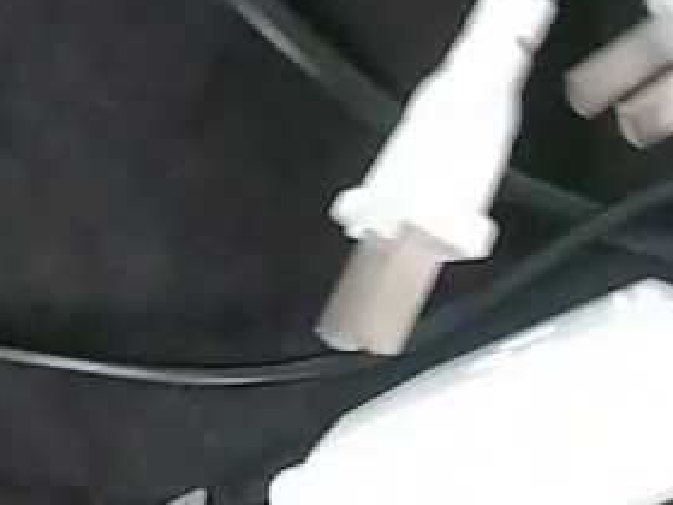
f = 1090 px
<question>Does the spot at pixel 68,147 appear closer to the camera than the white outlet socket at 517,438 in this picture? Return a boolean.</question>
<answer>false</answer>
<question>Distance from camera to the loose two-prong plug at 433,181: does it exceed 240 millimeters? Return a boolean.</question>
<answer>false</answer>
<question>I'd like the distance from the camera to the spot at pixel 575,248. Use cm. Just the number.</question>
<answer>14.8</answer>
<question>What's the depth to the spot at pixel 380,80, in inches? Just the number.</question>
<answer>6.0</answer>
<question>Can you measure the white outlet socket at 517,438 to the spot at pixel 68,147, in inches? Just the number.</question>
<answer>3.0</answer>
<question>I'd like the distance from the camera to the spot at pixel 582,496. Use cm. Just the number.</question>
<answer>12.9</answer>
